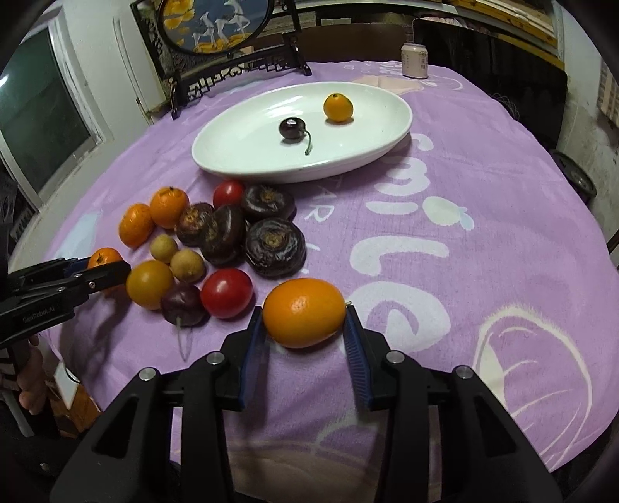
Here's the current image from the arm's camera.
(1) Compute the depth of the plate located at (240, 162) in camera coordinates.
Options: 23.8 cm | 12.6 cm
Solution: 23.8 cm
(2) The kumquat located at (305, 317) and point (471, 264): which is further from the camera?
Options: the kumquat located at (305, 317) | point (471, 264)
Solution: point (471, 264)
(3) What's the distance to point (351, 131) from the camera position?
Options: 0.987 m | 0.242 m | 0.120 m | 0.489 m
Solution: 0.242 m
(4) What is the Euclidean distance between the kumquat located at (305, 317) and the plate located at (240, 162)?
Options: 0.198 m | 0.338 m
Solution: 0.198 m
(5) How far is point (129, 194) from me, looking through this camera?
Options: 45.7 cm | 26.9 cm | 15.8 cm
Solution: 26.9 cm
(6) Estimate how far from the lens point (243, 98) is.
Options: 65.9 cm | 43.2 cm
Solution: 43.2 cm
